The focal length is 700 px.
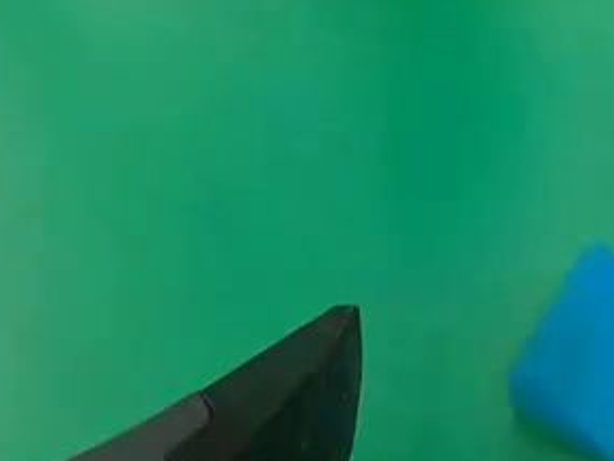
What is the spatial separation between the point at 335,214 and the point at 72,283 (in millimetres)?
68

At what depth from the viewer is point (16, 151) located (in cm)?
21.6

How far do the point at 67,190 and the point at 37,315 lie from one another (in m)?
0.04

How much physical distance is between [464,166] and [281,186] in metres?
0.05

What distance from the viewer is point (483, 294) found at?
0.517 feet

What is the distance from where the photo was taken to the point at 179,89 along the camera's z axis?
209mm

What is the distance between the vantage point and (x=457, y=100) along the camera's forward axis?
0.595ft

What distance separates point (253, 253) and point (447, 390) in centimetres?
6.0

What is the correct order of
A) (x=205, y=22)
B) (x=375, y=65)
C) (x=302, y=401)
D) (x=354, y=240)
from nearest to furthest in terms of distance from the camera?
(x=302, y=401)
(x=354, y=240)
(x=375, y=65)
(x=205, y=22)

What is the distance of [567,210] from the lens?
0.16 m

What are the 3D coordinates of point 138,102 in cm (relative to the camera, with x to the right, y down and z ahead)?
(-4.6, -3.7, 21.1)

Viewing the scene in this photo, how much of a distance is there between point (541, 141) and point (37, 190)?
0.14 meters

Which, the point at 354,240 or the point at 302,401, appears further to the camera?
the point at 354,240

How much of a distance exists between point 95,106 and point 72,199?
0.03m

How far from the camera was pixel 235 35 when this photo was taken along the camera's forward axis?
0.21 m

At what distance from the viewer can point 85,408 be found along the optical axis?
0.18 m

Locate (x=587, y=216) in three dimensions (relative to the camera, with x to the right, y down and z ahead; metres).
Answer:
(0.067, -0.003, 0.158)

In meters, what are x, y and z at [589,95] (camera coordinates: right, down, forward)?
(0.073, -0.035, 0.171)

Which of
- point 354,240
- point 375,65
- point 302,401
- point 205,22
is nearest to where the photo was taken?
point 302,401

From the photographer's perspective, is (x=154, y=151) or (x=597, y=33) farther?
(x=154, y=151)

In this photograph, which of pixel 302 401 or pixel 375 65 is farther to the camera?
pixel 375 65

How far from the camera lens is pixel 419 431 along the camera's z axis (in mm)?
149

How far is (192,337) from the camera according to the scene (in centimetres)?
17.5
